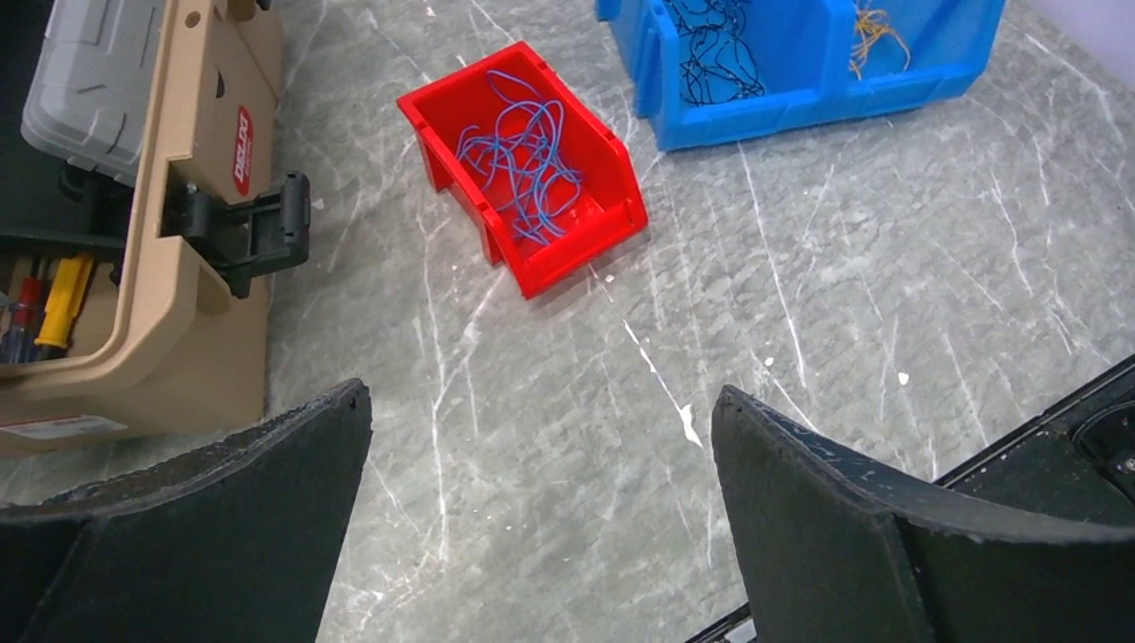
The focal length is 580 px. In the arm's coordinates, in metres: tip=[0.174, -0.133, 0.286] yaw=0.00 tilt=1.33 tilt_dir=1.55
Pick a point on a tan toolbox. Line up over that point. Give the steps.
Tan toolbox: pixel (198, 358)
Where the gripper would land: (534, 522)
Gap right in the picture ≈ -0.193 m
Gap up in the picture ≈ 0.073 m
Picture right, in the arm's axes = (cos(yaw), sin(yaw)) = (cos(0.00), sin(0.00)) = (1.000, 0.000)
Picture up, in the arm's axes = (-sin(yaw), cos(yaw)) = (0.000, 1.000)
Move = gap right × picture right + gap up × picture up = -0.193 × (1.000, 0.000) + 0.073 × (0.000, 1.000) = (-0.193, 0.073) m
New position = tip + move = (0.174, -0.133) + (-0.193, 0.073) = (-0.019, -0.060) m
Length of the move = √((-0.193)² + 0.073²) = 0.206 m
Already lined up (within 0.02 m)? 0.206 ≥ 0.02, so no
